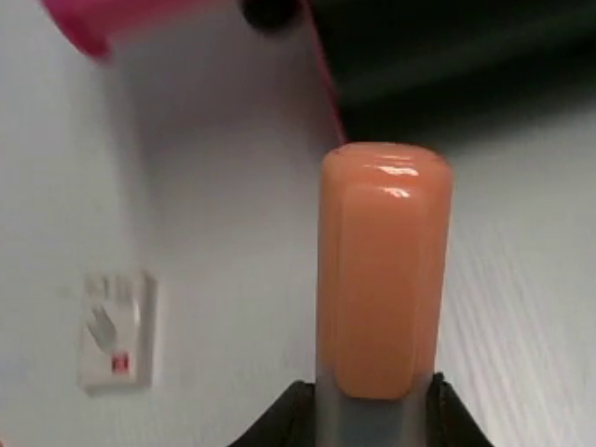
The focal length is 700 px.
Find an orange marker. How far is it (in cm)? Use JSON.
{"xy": [385, 192], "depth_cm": 11.9}
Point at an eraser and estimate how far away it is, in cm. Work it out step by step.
Location: (116, 320)
Edges: (114, 388), (119, 273)
Apparent size = √((119 - 114)² + (388 - 273)²) = 115 px
True size ≈ 5.6 cm
Depth = focal length · true size / apparent size = 700 · 5.6 / 115 = 34.1 cm
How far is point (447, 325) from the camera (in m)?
0.337
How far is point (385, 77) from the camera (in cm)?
27.8
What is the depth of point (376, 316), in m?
0.128
